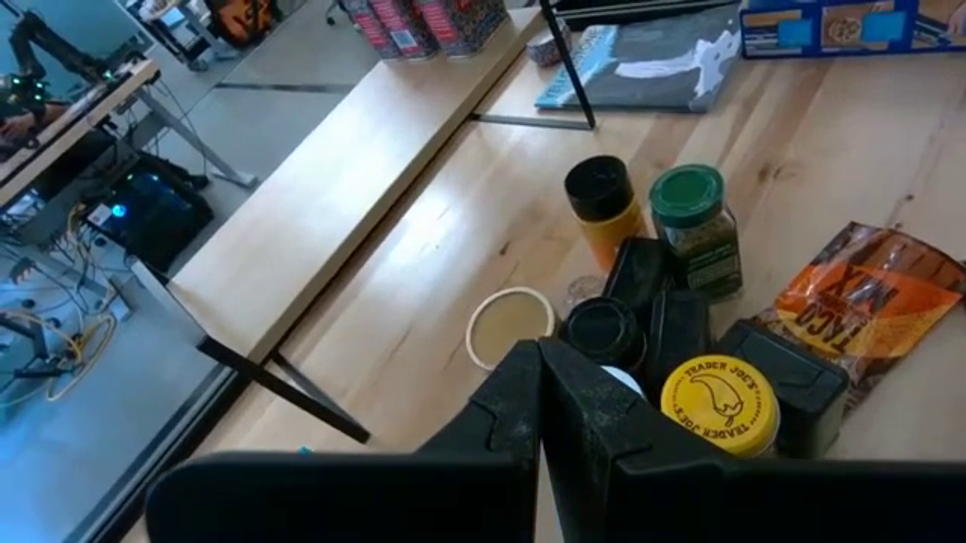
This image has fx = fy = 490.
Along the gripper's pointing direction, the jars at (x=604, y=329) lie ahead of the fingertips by 15.1 centimeters.
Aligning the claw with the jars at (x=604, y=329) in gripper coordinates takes 5.6 centimeters to the right and 6.7 centimeters down.
